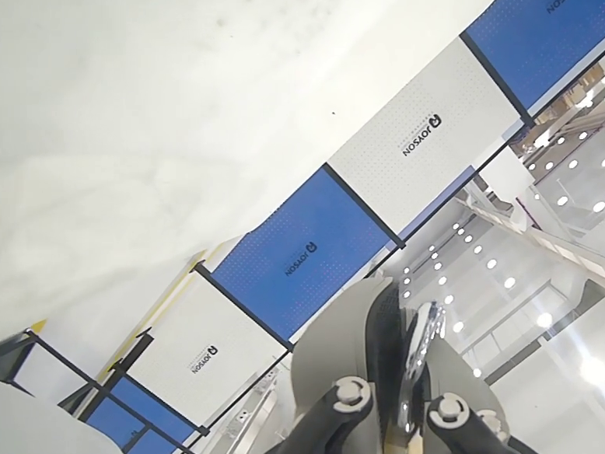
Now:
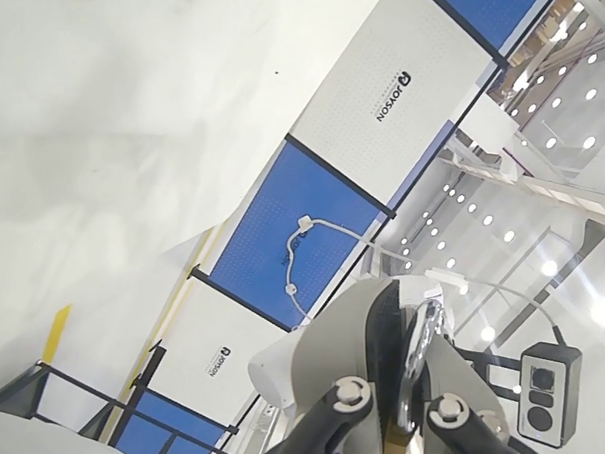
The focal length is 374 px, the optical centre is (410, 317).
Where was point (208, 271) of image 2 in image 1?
[212, 269]
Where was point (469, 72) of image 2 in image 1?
[496, 124]
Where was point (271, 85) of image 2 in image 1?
[326, 123]
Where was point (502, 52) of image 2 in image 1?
[531, 112]
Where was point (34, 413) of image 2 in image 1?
[11, 380]
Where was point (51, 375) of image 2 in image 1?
[36, 346]
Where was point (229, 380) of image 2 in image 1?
[209, 380]
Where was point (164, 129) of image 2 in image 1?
[232, 154]
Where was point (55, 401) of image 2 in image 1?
[34, 372]
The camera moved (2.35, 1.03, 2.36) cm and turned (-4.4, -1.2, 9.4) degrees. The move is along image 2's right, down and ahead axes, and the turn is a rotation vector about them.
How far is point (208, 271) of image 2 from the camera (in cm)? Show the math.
Same point in image 1: (212, 269)
Lens distortion: small
Without the rotation = (212, 269) rotated by (4.4, 1.2, -9.4) degrees = (213, 273)
Shift in x = 213 − 208 = 5 px, too small to triangulate
Estimated depth ≈ 349.1 cm
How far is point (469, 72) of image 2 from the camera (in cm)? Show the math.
Same point in image 1: (496, 124)
Lens distortion: small
Without the rotation = (496, 124) rotated by (4.4, 1.2, -9.4) degrees = (472, 72)
Shift in x = 472 − 469 = 3 px, too small to triangulate
Estimated depth ≈ 273.5 cm
